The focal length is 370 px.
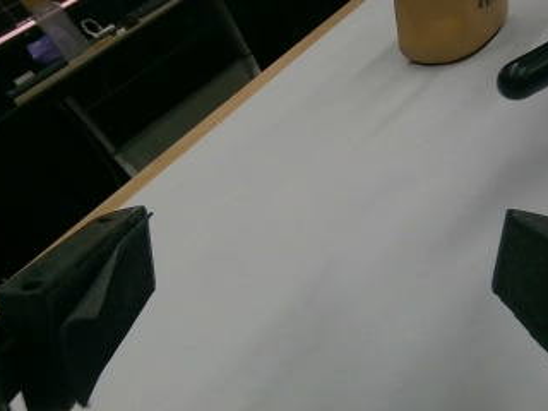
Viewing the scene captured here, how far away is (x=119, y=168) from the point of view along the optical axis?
5.230 ft

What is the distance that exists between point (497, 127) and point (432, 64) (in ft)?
0.339

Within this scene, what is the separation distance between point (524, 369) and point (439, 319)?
0.032 meters

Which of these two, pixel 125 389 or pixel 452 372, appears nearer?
pixel 452 372

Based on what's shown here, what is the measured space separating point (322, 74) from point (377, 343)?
292 millimetres

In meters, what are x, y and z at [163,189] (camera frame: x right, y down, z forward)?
(-0.102, -0.015, 0.349)

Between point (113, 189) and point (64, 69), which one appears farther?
point (113, 189)

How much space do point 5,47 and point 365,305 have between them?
1.566 metres

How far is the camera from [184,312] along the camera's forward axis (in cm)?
21.6

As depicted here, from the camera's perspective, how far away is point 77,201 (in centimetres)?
151.0

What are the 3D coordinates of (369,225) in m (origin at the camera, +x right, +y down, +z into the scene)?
(0.051, 0.011, 0.199)

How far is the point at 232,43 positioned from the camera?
167.9 centimetres

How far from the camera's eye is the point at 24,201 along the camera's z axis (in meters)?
1.412

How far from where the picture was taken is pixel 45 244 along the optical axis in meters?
1.518

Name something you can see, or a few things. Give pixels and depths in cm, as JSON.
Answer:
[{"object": "wooden cup", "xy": [447, 28], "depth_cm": 25.6}]

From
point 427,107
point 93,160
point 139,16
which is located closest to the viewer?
point 427,107

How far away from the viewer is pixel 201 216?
283mm

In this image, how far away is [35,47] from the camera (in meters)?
1.222
